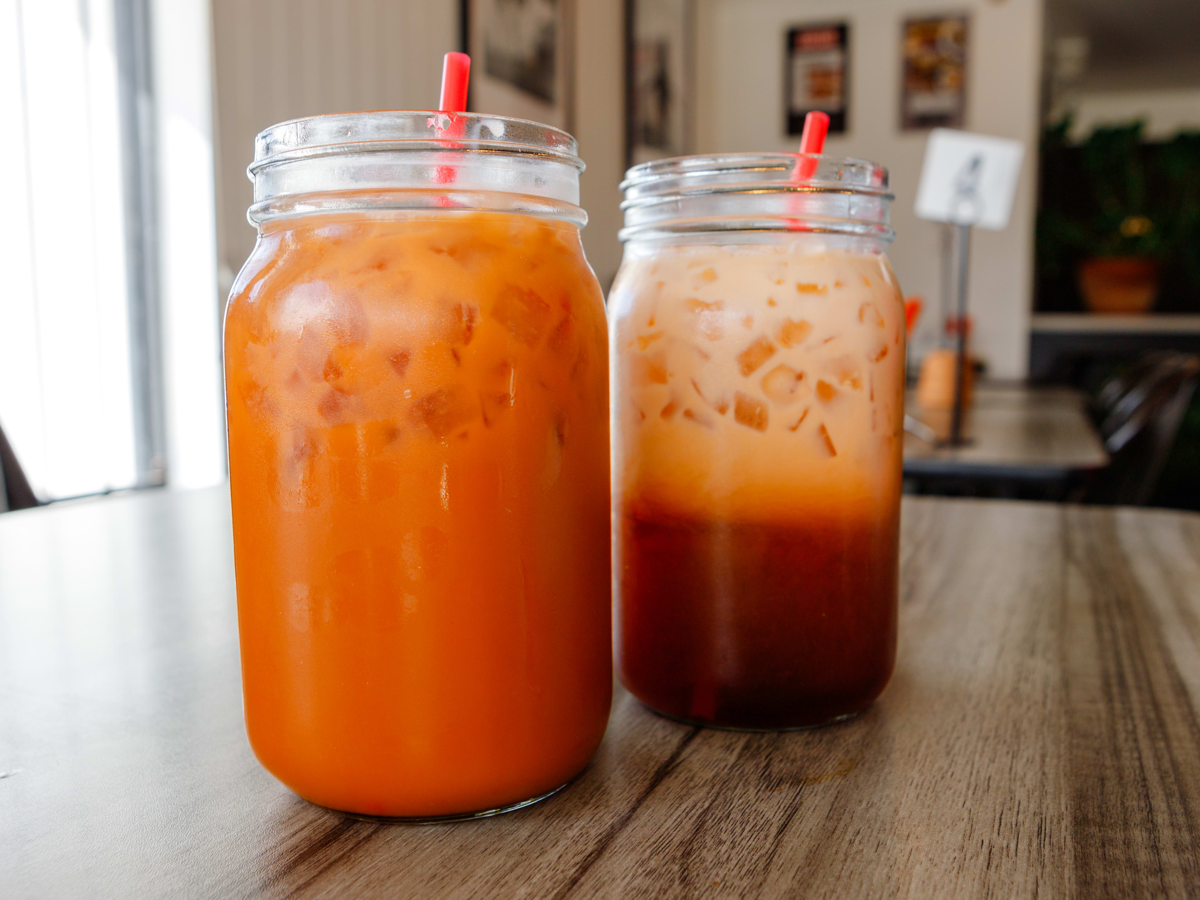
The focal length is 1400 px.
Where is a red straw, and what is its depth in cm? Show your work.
Position in the image: (452, 105)
Endpoints: (443, 198), (457, 53)
Span in pixels = √((457 − 443)² + (198 − 53)²) = 146 px
Real span ≈ 3.9 cm
Distance = focal length × real span / span in pixels = 1400 × 3.9 / 146 = 37.4 cm
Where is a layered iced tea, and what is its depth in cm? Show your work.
Position in the image: (755, 477)
Endpoints: (755, 725), (758, 235)
Span in pixels = √((758 − 755)² + (725 − 235)²) = 490 px
Real span ≈ 14.8 cm
Distance = focal length × real span / span in pixels = 1400 × 14.8 / 490 = 42.3 cm
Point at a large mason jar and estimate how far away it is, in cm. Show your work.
Position in the image: (421, 467)
Endpoints: (407, 112), (431, 817)
Span in pixels = √((431 − 407)² + (817 − 112)²) = 705 px
Real span ≈ 18.5 cm
Distance = focal length × real span / span in pixels = 1400 × 18.5 / 705 = 36.7 cm
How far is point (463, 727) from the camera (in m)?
0.367
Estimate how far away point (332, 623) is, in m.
0.366
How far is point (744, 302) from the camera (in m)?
0.415
